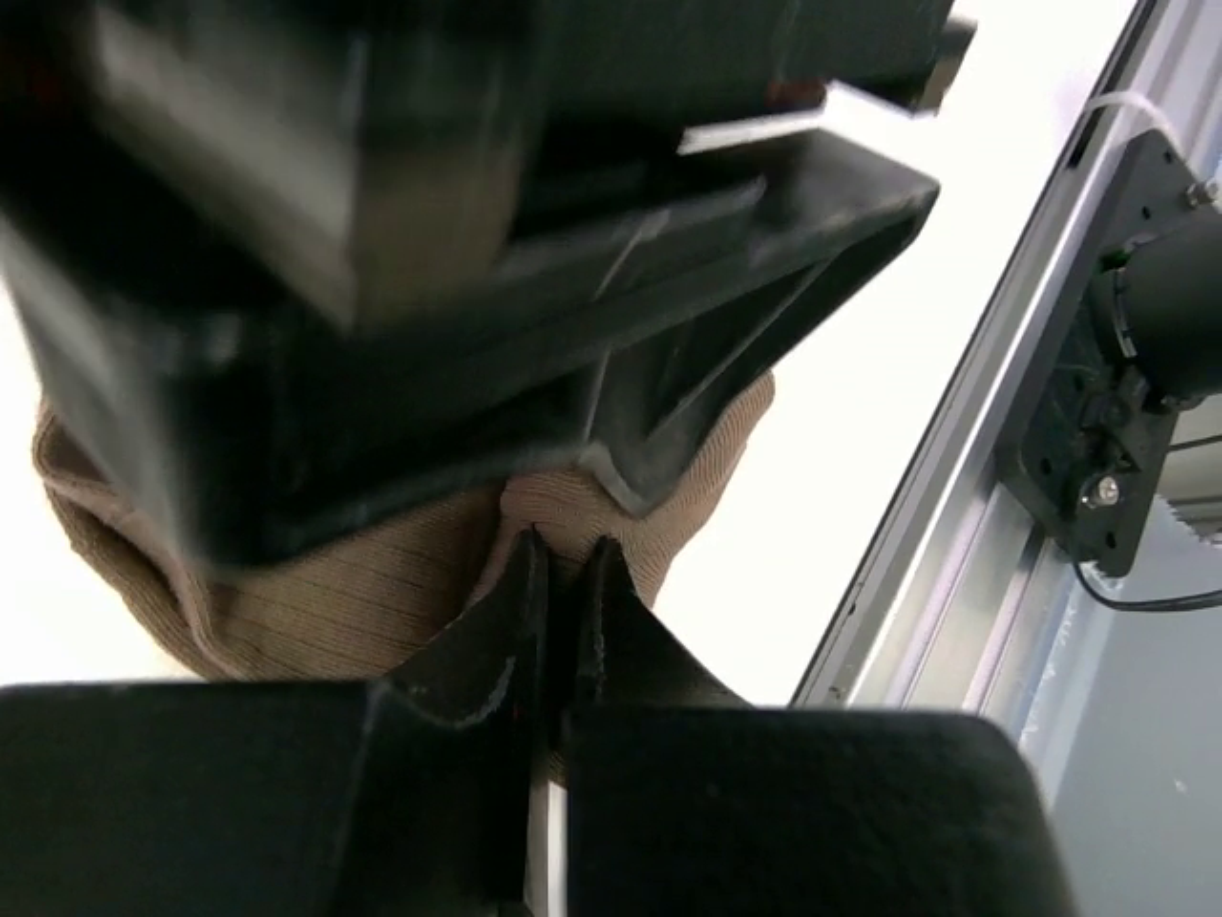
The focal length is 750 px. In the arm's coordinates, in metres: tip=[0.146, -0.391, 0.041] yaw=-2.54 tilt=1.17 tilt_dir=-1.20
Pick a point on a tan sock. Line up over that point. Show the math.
Tan sock: at (350, 610)
Going straight down, the gripper lands at: (521, 564)
Gap right in the image ≈ -0.040 m
Gap up in the image ≈ -0.012 m
Image right, in the arm's axes = (cos(yaw), sin(yaw)) = (cos(-2.54), sin(-2.54)) = (-0.824, -0.566)
Image up, in the arm's axes = (-sin(yaw), cos(yaw)) = (0.566, -0.824)
Move = gap right · image right + gap up · image up = -0.040 · (-0.824, -0.566) + (-0.012) · (0.566, -0.824) = (0.026, 0.033) m
New position = tip + move = (0.146, -0.391) + (0.026, 0.033) = (0.172, -0.358) m
Distance to move = √(0.026² + 0.033²) = 0.042 m
Lined up before moving (within 0.02 m)? 0.042 ≥ 0.02, so no
